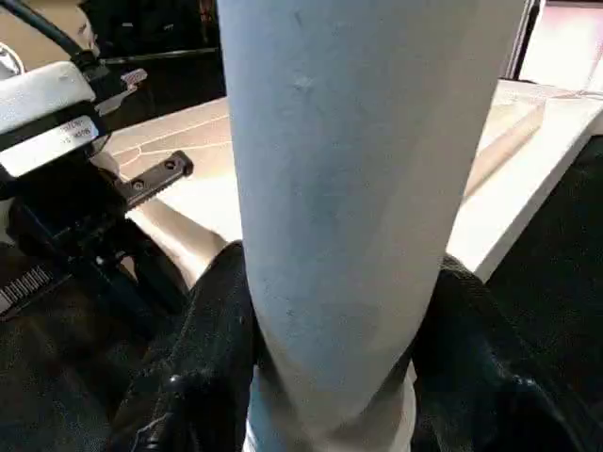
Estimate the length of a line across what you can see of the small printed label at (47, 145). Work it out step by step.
Real span ≈ 1.3 cm
Endpoints: (42, 133), (54, 159)
Span in the image = √((54 − 42)² + (159 − 133)²) = 29 px
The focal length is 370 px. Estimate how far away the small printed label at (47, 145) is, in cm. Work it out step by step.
Distance = focal length × real span ÷ span in the image = 370 × 1.3 ÷ 29 = 16.6 cm
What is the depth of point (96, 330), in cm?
20.4
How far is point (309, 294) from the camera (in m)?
0.062
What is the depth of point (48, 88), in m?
0.168
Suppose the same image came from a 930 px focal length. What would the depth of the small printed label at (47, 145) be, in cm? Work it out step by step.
Distance = focal length × real span ÷ span in the image = 930 × 1.3 ÷ 29 = 41.7 cm
